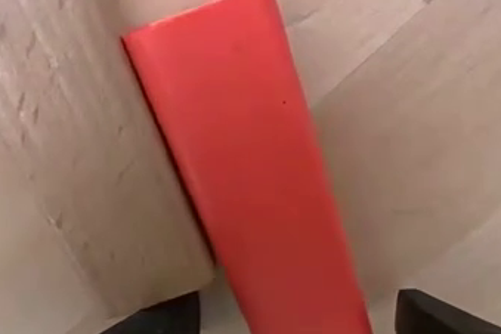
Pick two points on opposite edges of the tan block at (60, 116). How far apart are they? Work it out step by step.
Actual size: about 2.4 cm
Endpoints: (7, 147), (134, 76)
Apparent size = sqrt((134 - 7)^2 + (147 - 76)^2) = 145 px
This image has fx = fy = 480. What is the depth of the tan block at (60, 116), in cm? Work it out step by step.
Depth = focal length * actual size / apparent size = 480 * 2.4 / 145 = 7.9 cm
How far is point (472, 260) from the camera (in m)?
0.10
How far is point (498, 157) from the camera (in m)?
0.10
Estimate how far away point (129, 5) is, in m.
0.08
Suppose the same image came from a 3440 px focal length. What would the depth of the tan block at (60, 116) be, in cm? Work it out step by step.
Depth = focal length * actual size / apparent size = 3440 * 2.4 / 145 = 56.9 cm
